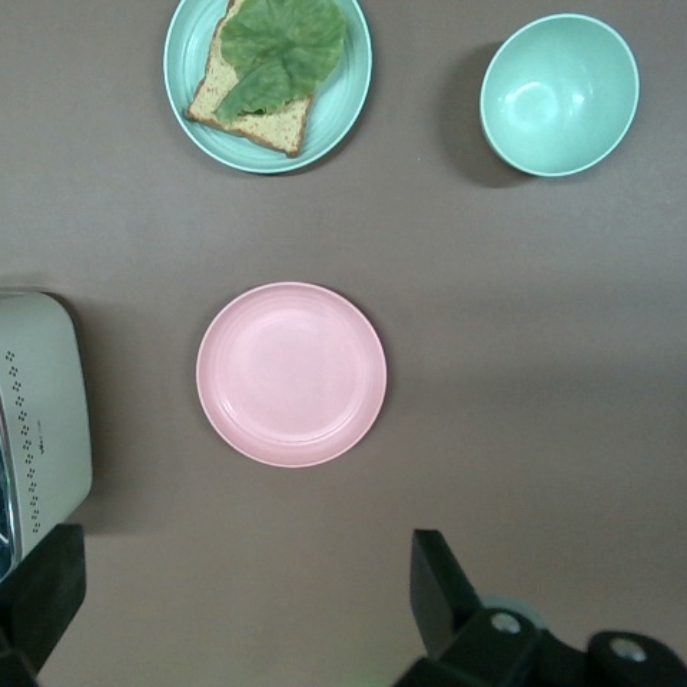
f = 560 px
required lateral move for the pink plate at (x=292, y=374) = Right.
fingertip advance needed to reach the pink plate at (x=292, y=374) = 43.6 centimeters.
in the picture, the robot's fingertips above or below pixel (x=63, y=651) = Above.
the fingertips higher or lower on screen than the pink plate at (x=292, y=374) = Lower.
